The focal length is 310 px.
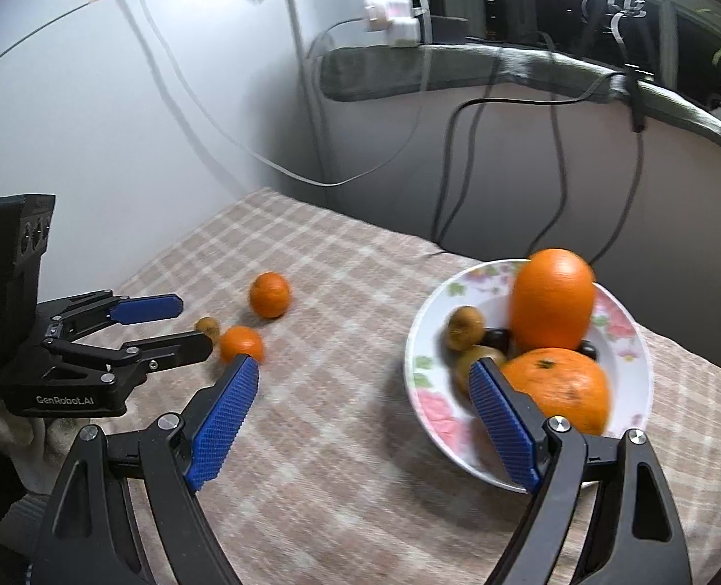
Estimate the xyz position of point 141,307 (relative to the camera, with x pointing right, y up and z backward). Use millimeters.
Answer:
(-157, -13, -182)

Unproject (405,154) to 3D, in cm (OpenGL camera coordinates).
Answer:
(6.6, 19.9, -41.0)

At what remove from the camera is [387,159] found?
0.438 metres

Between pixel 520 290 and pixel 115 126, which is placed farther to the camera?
pixel 115 126

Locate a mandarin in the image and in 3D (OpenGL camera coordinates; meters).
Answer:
(564, 386), at (0.094, -0.044, -0.115)

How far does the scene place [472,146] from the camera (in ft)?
1.106

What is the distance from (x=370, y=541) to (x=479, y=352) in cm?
13.2

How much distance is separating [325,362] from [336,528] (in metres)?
0.122

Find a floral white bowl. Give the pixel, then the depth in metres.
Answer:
(623, 332), 0.165 metres

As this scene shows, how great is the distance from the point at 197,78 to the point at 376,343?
1.348ft

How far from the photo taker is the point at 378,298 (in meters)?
0.265

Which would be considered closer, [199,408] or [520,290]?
[199,408]

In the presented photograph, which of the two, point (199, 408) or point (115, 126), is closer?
point (199, 408)

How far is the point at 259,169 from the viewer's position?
456 millimetres

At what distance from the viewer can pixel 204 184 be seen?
1.292 feet

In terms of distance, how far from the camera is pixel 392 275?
11.08 inches

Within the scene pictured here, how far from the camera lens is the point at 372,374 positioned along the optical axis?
8.45 inches

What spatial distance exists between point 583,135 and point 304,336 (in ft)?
1.145

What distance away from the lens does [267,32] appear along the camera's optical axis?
0.336m
